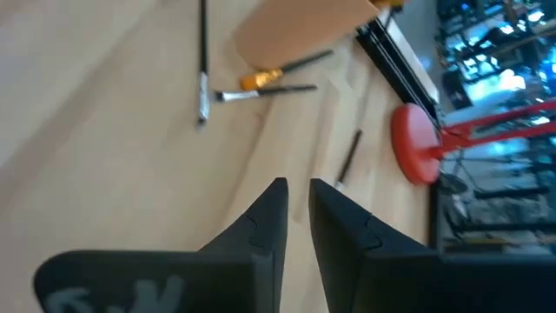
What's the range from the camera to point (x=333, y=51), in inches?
I'd estimate 15.7 in.
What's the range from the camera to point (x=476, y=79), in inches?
I'd estimate 145.2 in.
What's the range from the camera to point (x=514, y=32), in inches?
I'd estimate 133.0 in.
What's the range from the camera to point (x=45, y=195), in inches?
I'd estimate 6.2 in.
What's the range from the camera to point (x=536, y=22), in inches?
I'd estimate 128.2 in.
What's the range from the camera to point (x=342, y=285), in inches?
I'd estimate 2.7 in.
